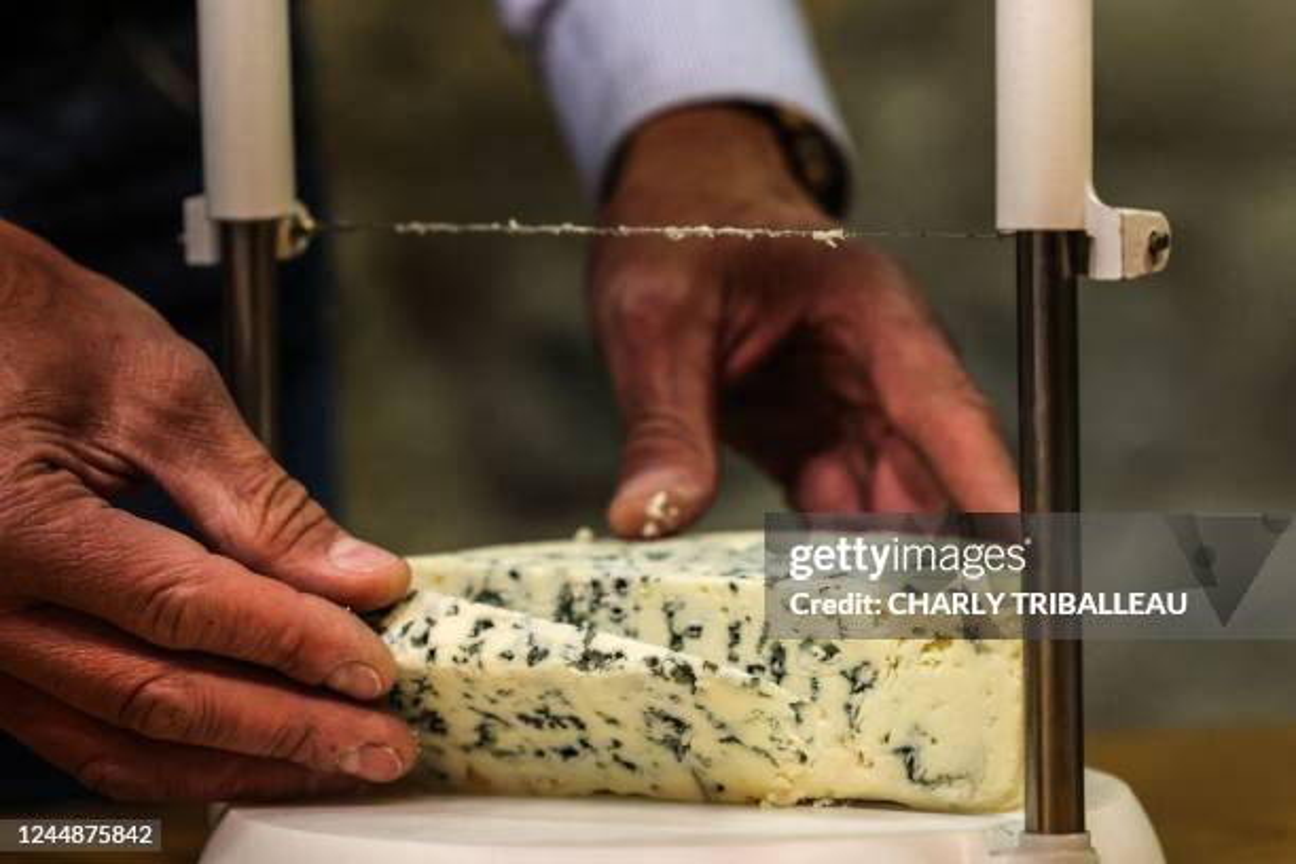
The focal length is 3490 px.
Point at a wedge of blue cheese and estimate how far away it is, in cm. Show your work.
Location: (729, 642)
Endpoints: (399, 617), (1021, 738)
Apparent size = sqrt((1021 - 399)**2 + (738 - 617)**2) = 634 px
Physical size ~ 15.2 cm
Depth = focal length * physical size / apparent size = 3490 * 15.2 / 634 = 83.7 cm
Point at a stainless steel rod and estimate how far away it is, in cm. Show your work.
Location: (1051, 536)
Endpoints: (1047, 231), (1055, 833)
Apparent size = sqrt((1055 - 1047)**2 + (833 - 231)**2) = 602 px
Physical size ~ 13.3 cm
Depth = focal length * physical size / apparent size = 3490 * 13.3 / 602 = 77.1 cm
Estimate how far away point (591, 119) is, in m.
1.127
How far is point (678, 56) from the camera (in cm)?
109.6
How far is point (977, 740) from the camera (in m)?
0.824
